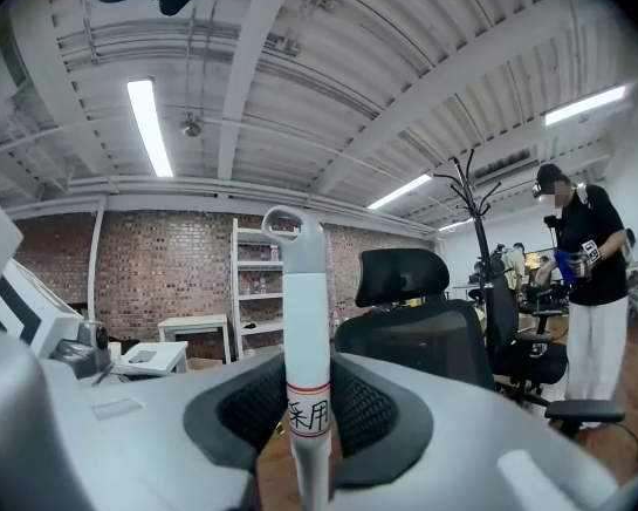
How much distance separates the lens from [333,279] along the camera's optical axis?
10.880ft

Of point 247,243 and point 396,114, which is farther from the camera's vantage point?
point 247,243

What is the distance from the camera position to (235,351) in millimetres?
2205

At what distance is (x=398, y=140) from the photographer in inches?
85.49

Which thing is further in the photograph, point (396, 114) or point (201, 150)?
point (201, 150)

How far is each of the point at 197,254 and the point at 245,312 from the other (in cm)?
111.5

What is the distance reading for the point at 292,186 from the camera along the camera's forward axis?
10.460ft

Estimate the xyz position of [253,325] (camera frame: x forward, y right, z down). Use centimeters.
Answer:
(200.1, -81.0, 85.7)

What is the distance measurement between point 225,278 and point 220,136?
1.87 meters

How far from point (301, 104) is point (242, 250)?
2093 millimetres

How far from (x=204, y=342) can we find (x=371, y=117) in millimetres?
3678

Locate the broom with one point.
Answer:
[306,322]

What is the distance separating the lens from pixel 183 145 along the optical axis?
5.725 ft

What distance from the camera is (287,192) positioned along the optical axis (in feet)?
8.68

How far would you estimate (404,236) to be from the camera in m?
4.83

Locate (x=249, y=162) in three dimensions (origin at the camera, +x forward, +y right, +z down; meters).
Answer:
(2.407, -1.026, -1.414)

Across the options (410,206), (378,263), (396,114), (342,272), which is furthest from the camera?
(410,206)

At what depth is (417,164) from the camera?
2705mm
